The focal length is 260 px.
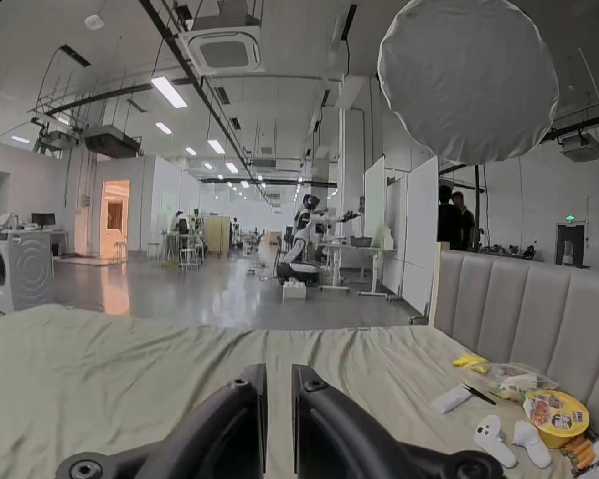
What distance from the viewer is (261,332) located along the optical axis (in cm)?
95.2

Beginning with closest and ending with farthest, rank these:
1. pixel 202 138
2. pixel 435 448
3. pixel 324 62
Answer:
pixel 435 448 < pixel 324 62 < pixel 202 138

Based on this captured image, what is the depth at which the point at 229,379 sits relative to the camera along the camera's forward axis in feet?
1.959

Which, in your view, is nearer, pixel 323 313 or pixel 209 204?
pixel 323 313

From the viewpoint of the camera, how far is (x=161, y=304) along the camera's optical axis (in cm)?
292.9

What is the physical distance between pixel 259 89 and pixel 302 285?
221.27 inches

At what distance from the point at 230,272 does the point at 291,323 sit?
313.0 centimetres

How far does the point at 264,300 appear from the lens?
3430 millimetres

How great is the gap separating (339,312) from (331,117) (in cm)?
572.1

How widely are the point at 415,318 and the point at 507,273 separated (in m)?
2.140

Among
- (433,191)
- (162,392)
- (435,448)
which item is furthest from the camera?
(433,191)

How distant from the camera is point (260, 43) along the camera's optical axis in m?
2.702

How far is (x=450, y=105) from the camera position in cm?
93.2

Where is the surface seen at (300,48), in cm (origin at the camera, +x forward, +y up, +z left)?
(469.8, 417.0, -9.0)

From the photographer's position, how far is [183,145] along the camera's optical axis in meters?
7.213

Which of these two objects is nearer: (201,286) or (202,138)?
(201,286)

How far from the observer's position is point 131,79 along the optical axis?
434.7cm

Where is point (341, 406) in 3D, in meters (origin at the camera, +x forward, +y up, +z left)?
(0.069, -0.051, -0.014)

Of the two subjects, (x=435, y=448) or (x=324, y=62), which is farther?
(x=324, y=62)

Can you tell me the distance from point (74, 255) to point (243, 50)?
260.70 inches

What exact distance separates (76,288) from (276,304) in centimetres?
324.6

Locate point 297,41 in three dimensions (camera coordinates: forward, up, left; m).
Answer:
(4.423, 4.163, -0.036)

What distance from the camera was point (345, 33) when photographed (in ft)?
11.896
